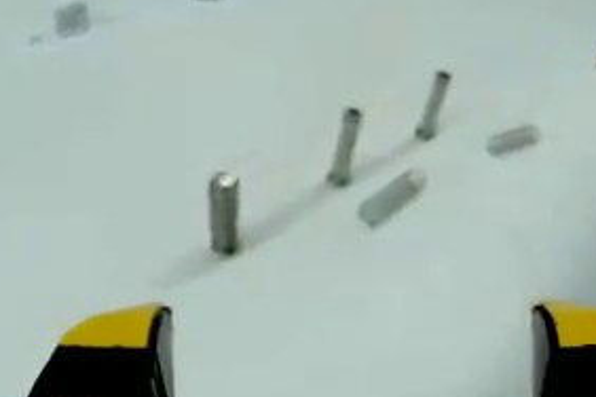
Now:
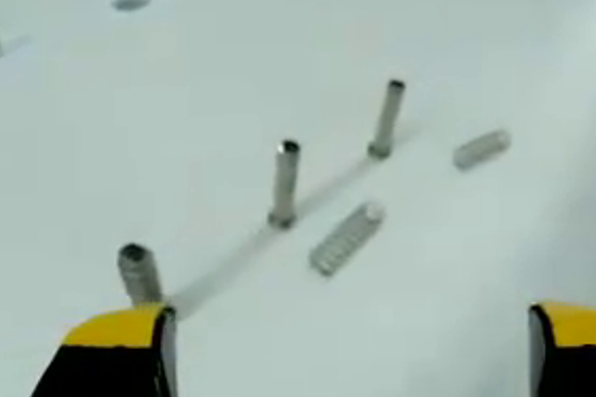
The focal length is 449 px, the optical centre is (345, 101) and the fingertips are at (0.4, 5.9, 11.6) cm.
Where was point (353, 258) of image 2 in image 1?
[397, 215]
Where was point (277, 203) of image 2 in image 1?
[337, 163]
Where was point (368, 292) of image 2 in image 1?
[408, 251]
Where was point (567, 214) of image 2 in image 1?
[585, 203]
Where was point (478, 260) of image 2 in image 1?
[503, 231]
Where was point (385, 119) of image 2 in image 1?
[432, 105]
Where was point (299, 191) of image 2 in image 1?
[356, 155]
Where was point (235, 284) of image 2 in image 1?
[293, 229]
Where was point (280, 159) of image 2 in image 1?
[345, 119]
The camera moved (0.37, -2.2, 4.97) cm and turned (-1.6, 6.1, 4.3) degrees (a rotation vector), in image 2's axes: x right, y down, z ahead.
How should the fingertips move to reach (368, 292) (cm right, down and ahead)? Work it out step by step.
Same point in image 1: (408, 251)
Lens distortion: too large to triangulate
Depth ≈ 22.0 cm
Right of the camera ≈ 1.2 cm
Down from the camera ≈ 10.0 cm
From the fingertips = (right, down, depth) - fingertips = (1.2, 10.0, 22.0) - (0.4, 5.9, 11.6) = (0.8, 4.1, 10.4) cm
Between the fingers? no
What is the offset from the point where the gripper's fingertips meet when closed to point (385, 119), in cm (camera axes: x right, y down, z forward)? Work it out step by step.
Same point in image 1: (432, 105)
Lens distortion: small
Without the rotation = (432, 105) rotated by (1.6, -6.1, -4.3) degrees = (383, 88)
Parallax in y = 88 - 119 = -31 px
Pixels from centre = 88 - 101 = -13 px
Depth = (focal length × move down - pixels from centre × move ahead) / parallax = (449 × (-2.2) - (-13) × 4.97) / (-31) = (-987.8 - (-64.61)) / (-31) = -923.19 / (-31) = 29.8 cm
Right of the camera = (x - centre x) × depth / focal length = (385 - 345) × 29.8 / 449 = 2.7 cm
Down from the camera = (y - centre y) × depth / focal length = (119 - 101) × 29.8 / 449 = 1.2 cm
From the fingertips = (right, down, depth) - fingertips = (2.7, 1.2, 29.8) - (0.4, 5.9, 11.6) = (2.3, -4.7, 18.2) cm
Between the fingers? no
